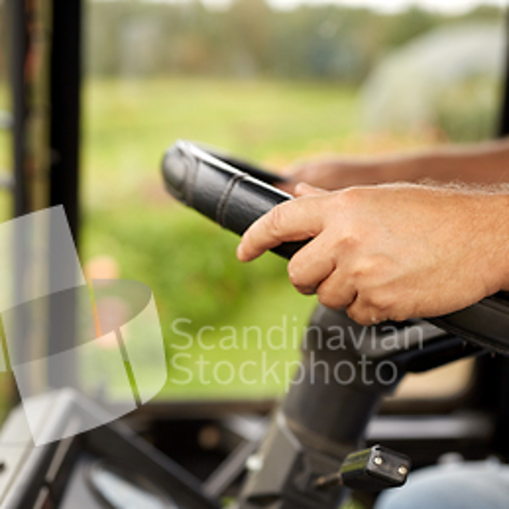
Measured from the camera, the black control lever at (x=370, y=470) is 83.3 centimeters away.
